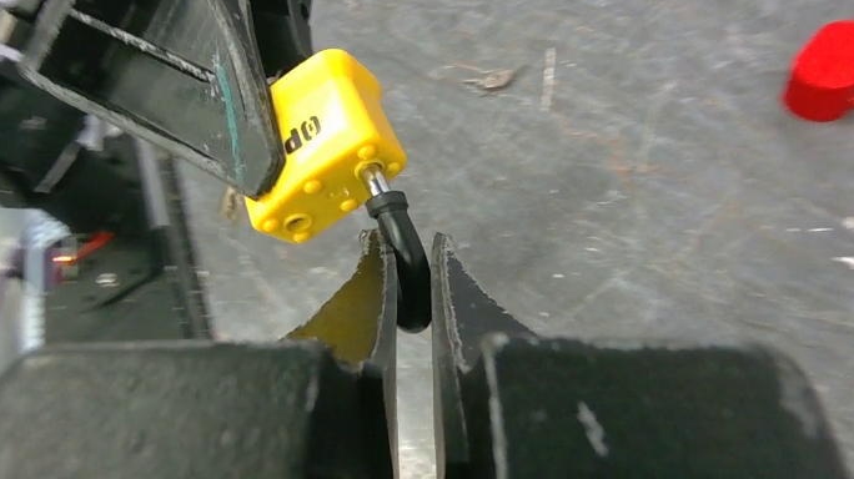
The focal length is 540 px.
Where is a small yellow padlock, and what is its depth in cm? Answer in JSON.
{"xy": [336, 132], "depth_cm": 14.0}
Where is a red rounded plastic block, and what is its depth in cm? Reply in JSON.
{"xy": [840, 61], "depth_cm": 32.4}
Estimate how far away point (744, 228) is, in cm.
31.4
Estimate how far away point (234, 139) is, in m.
0.145
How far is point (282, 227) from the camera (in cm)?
15.0
